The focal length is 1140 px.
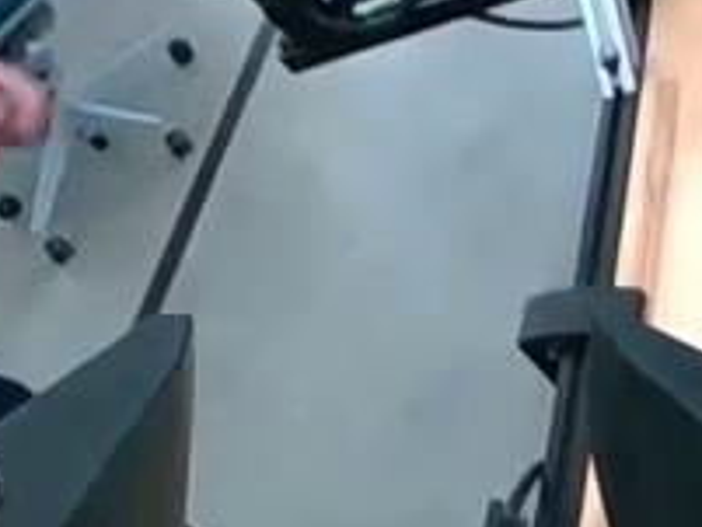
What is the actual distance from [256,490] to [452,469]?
0.40m

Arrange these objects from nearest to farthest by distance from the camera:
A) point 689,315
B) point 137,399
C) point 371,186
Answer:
1. point 137,399
2. point 689,315
3. point 371,186

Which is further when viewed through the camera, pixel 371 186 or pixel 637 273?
pixel 371 186

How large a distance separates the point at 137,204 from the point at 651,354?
9.006 ft

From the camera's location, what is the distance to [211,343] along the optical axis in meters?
2.29

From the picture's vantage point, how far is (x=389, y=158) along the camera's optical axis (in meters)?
2.31

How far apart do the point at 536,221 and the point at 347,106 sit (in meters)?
0.70

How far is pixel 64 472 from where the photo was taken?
0.07 m

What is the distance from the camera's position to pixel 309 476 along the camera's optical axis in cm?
191.5

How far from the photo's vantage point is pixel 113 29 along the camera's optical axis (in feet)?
11.13

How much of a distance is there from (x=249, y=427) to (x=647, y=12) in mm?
1528

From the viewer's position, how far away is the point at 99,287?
265.8cm

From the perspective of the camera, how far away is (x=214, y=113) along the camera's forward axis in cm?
283.2

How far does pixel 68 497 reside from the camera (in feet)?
0.22

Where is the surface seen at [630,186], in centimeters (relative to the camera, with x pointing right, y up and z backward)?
(14.0, 4.0, -57.8)

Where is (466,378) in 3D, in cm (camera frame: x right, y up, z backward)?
(18.0, -18.0, -183.9)

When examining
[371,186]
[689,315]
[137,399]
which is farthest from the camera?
[371,186]

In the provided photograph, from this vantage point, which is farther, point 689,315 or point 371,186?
point 371,186

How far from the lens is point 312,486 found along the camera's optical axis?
6.230 ft

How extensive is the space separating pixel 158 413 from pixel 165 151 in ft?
9.26

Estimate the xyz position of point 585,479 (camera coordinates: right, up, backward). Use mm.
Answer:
(98, -91, -496)

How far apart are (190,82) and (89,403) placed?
2996 mm
